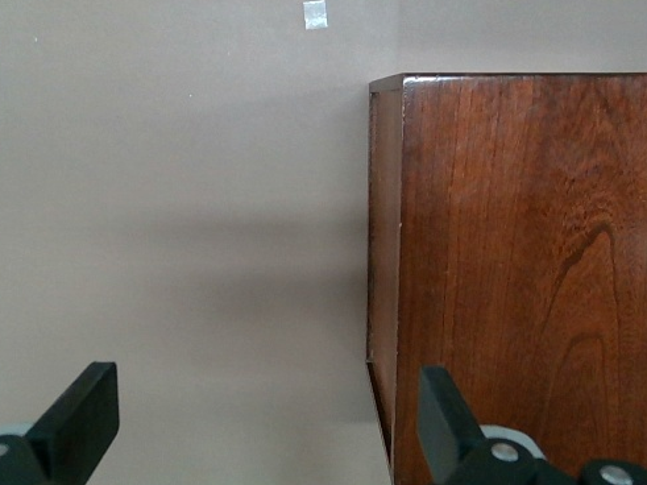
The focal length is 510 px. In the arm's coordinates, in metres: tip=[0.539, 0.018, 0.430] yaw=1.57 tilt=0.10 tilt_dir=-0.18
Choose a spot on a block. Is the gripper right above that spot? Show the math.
Block: at (543, 203)
Going straight down, the gripper lands at: (298, 171)
Offset right in the image ≈ 0.190 m
Offset up in the image ≈ 0.004 m
Image right, in the arm's axes = (cos(yaw), sin(yaw)) = (cos(1.57), sin(1.57)) = (0.001, 1.000)
Image up, in the arm's axes = (-sin(yaw), cos(yaw)) = (-1.000, 0.001)
Move = offset right × image right + offset up × image up = 0.190 × (0.001, 1.000) + 0.004 × (-1.000, 0.001) = (-0.004, 0.190) m
Goal = tip + move = (0.539, 0.018) + (-0.004, 0.190) = (0.535, 0.208) m
Length of the move = √((-0.004)² + 0.190²) = 0.190 m
Lined up (within 0.02 m)? 0.190 ≥ 0.02, so no
